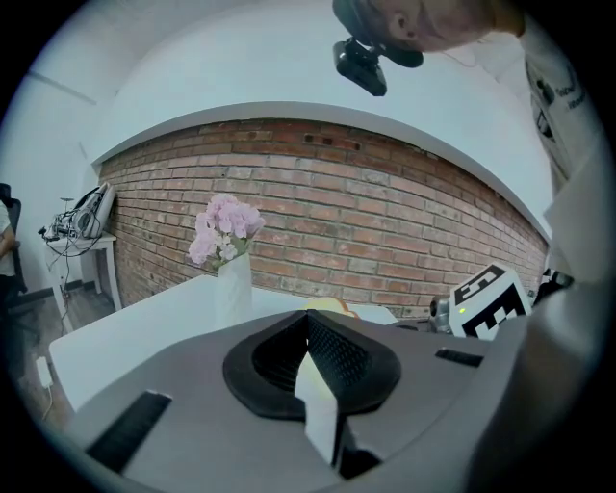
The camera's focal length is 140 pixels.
Tell me the distance from the viewpoint to the surface at column 292, row 307. (in inches) Just the number. 18.4
Find the distance between the vase at pixel column 235, row 285 and the camera. (in inches) Just the number. 9.3
Find the distance between the surface at column 312, row 323 and the camera. (in inches) Just the number. 3.8
In three-dimensional space, how far apart are the surface at column 299, row 223 and the vase at pixel column 235, row 285 (inches)? Just the number. 13.7
